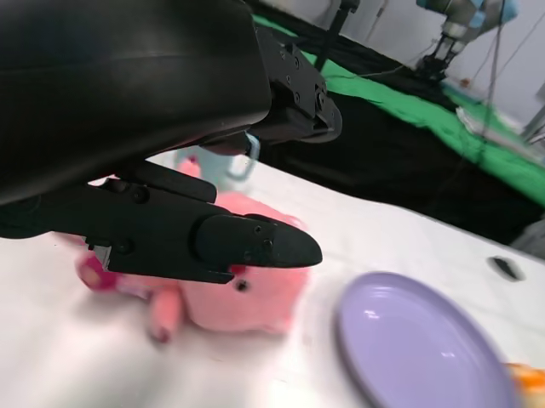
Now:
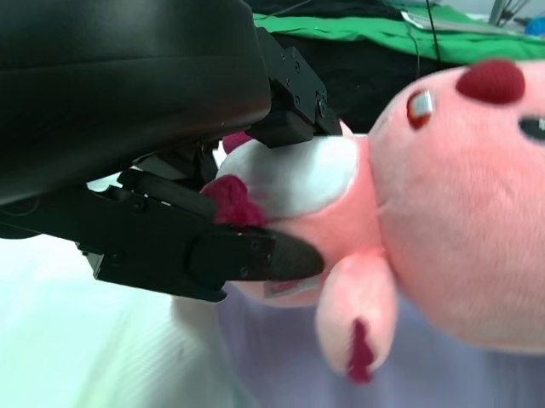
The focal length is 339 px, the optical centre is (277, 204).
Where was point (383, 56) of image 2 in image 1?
[436, 147]
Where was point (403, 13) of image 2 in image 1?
[458, 109]
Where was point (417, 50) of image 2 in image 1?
[463, 153]
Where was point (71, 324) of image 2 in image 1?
hidden
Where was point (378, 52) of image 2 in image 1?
[434, 143]
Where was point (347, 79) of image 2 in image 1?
[401, 154]
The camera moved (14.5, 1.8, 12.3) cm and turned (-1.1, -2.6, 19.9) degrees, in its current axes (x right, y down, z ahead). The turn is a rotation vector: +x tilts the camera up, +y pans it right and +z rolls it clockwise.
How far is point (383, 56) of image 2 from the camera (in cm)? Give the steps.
In image 1: (436, 147)
Lens distortion: small
With the camera's turn undone = (436, 147) rotated by (1.1, 2.6, -19.9) degrees = (425, 84)
Disparity in x = 425 - 383 = 42 px
Pixels from centre = 425 - 277 = 148 px
Depth = (focal length · move right - pixels from centre · move ahead) / disparity = (339 · 14.5 - 148 · 12.3) / 42 = (4915.5 - 1820.4) / 42 = 3095.1 / 42 = 73.7 cm
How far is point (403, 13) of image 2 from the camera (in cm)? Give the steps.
In image 1: (458, 109)
Lens distortion: small
With the camera's turn undone = (458, 109) rotated by (1.1, 2.6, -19.9) degrees = (433, 39)
Disparity in x = 433 - 403 = 30 px
Pixels from centre = 433 - 277 = 156 px
Depth = (focal length · move right - pixels from centre · move ahead) / disparity = (339 · 14.5 - 156 · 12.3) / 30 = (4915.5 - 1918.8) / 30 = 2996.7 / 30 = 99.9 cm
